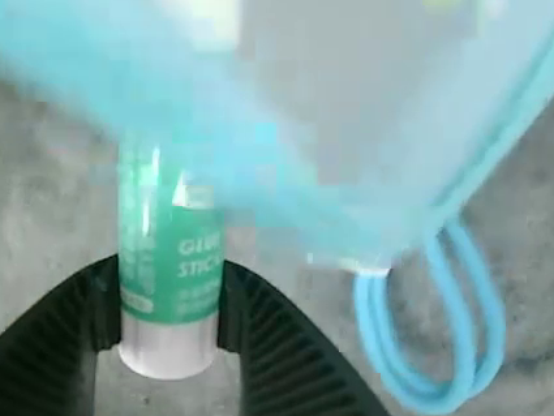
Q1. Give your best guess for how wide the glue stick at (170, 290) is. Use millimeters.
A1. About 21 millimeters.

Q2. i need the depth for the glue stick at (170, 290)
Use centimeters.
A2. About 11.4 centimeters.

